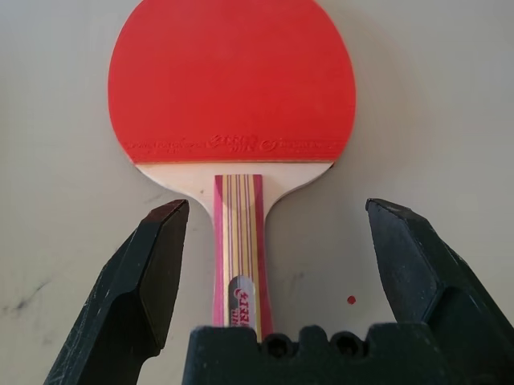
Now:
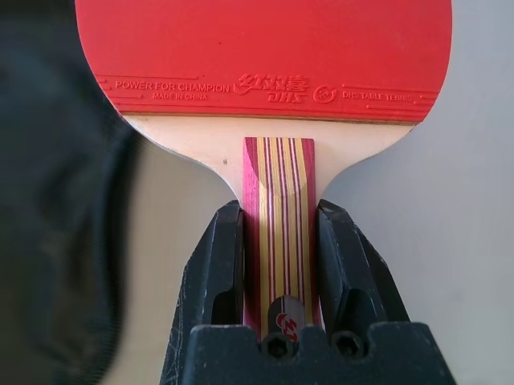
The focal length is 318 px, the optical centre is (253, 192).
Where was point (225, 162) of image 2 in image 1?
moved
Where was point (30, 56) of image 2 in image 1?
out of view
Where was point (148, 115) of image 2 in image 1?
moved
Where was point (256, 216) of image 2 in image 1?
moved
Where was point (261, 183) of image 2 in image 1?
moved
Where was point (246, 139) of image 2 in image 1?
moved
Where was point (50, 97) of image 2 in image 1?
out of view
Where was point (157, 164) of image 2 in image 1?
out of view
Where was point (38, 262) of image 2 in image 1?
out of view
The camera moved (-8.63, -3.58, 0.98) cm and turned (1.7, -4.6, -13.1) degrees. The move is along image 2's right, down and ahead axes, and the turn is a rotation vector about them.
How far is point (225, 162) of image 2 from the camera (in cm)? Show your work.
In image 1: it moved, so can't triangulate
Estimated depth ≈ 11.3 cm
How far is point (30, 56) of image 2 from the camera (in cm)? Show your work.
In image 1: out of view, so can't triangulate
Estimated depth ≈ 21.3 cm
